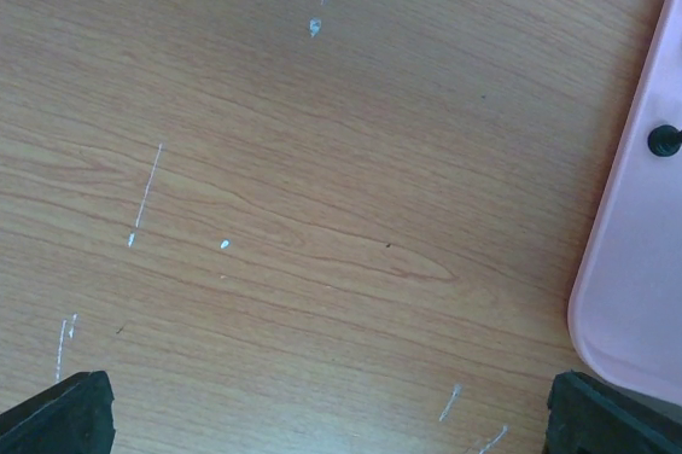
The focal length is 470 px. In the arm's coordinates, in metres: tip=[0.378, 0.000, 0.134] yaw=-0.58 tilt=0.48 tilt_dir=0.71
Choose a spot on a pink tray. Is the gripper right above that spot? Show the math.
Pink tray: pixel (643, 298)
Spot straight below the gripper: (292, 315)
Gap right in the picture ≈ 0.176 m
Gap up in the picture ≈ 0.004 m
Picture right, in the arm's axes = (cos(yaw), sin(yaw)) = (cos(-0.58), sin(-0.58)) = (0.836, -0.548)
Picture up, in the arm's axes = (-sin(yaw), cos(yaw)) = (0.548, 0.836)
Move = gap right * picture right + gap up * picture up = 0.176 * (0.836, -0.548) + 0.004 * (0.548, 0.836) = (0.149, -0.093) m
Target = tip + move = (0.378, 0.000) + (0.149, -0.093) = (0.527, -0.093) m
Length of the move = sqrt(0.149^2 + (-0.093)^2) = 0.176 m
Lined up (within 0.02 m)? 0.176 >= 0.02, so no
